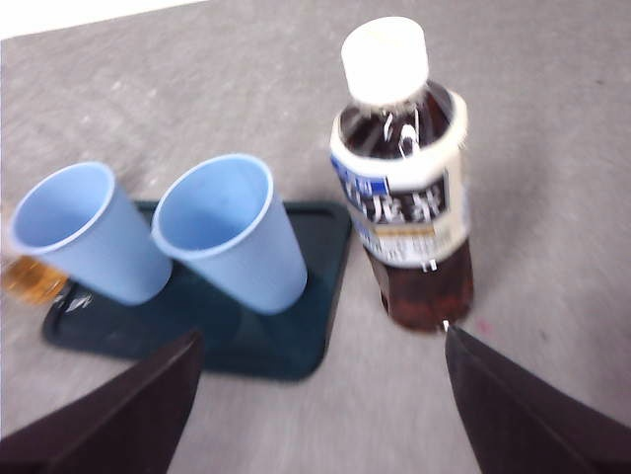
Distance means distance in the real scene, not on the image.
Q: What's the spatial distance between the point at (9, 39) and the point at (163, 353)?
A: about 38.6 in
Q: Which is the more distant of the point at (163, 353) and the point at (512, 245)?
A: the point at (512, 245)
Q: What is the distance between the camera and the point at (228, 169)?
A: about 12.1 in
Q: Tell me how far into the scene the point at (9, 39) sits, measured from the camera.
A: about 32.3 in
